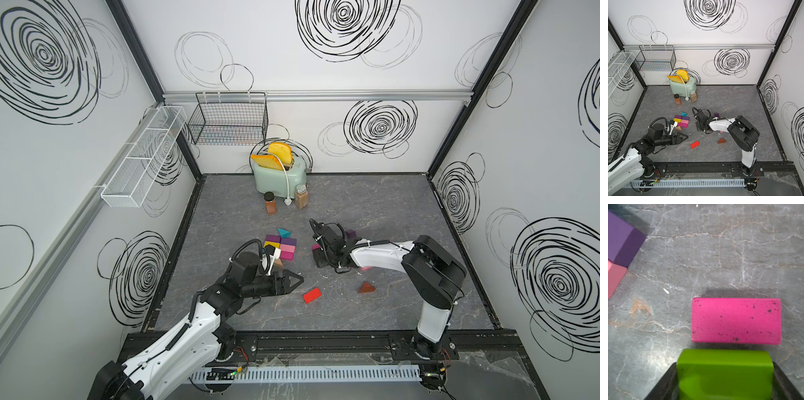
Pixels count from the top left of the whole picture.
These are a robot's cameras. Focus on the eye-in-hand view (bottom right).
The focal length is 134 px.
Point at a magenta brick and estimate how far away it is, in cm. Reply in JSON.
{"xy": [736, 321], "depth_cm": 9.1}
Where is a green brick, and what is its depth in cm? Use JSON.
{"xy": [724, 376], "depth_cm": 8.4}
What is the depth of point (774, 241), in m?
0.11
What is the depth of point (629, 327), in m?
0.11
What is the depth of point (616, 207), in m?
0.12
